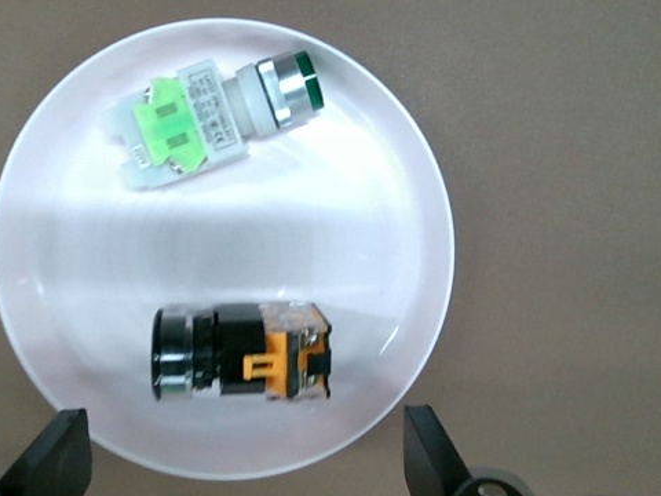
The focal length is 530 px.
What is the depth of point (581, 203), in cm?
22.4
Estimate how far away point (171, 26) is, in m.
0.200
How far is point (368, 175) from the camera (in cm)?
22.0
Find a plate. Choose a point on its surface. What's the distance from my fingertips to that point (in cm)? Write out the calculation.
Where the fingertips would meet: pixel (246, 416), depth ≈ 16.4 cm
Plate: pixel (335, 219), depth ≈ 22.4 cm
Forward = object depth − fingertip depth = 22.4 − 16.4 = 6.0 cm
Right of the fingertips ≈ 3.3 cm
Down from the fingertips ≈ -6.1 cm
Distance = √(forward² + right² + down²) = √(6.0² + 3.3² + (-6.1)²) = 9.2 cm
